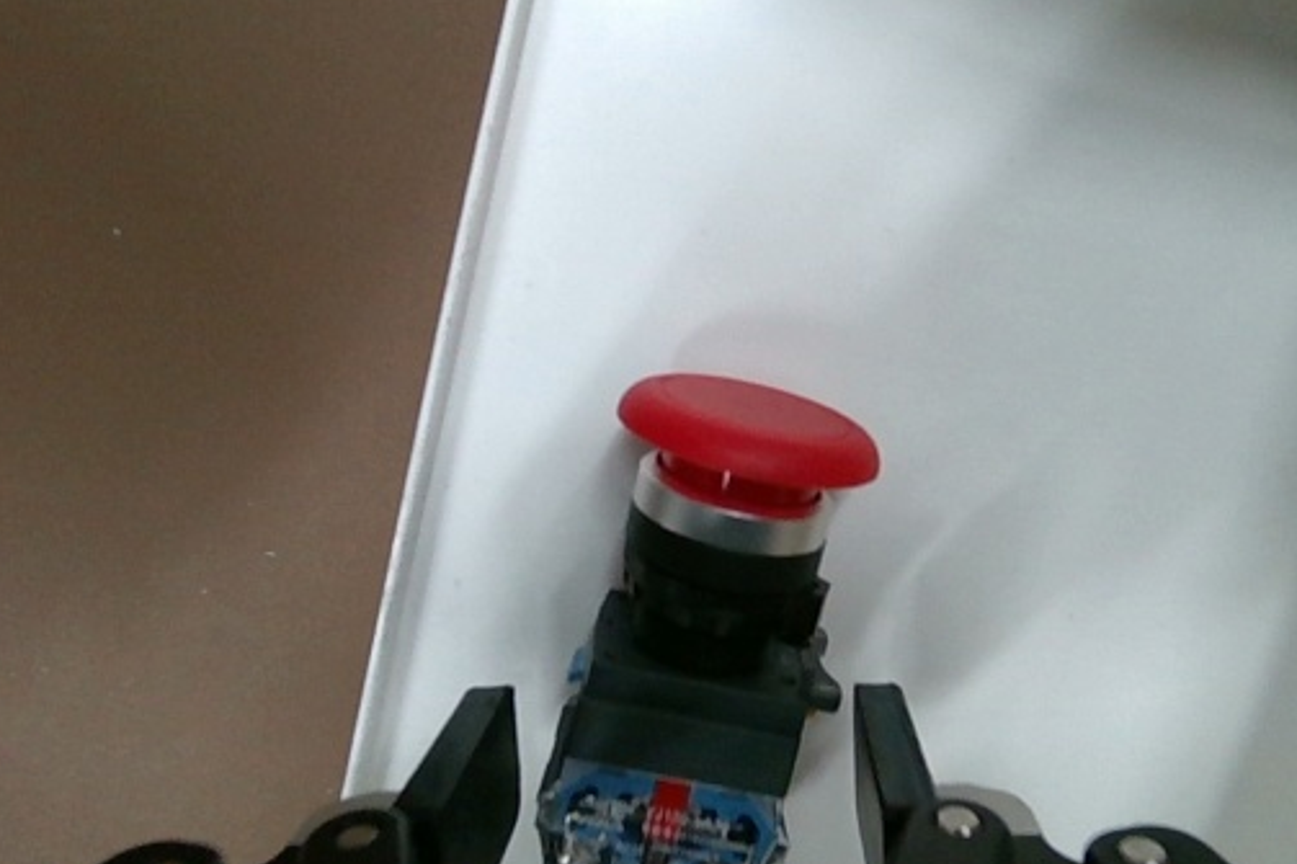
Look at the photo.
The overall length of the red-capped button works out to 1.5 inches.
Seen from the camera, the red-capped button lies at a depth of 5.4 inches.
